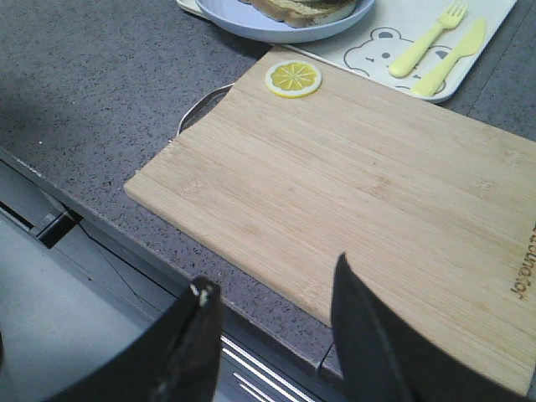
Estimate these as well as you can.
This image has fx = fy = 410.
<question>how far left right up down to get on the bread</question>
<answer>Right by 2.1 cm, up by 9.4 cm</answer>
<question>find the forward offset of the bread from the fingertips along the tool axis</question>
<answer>Approx. 41.8 cm</answer>
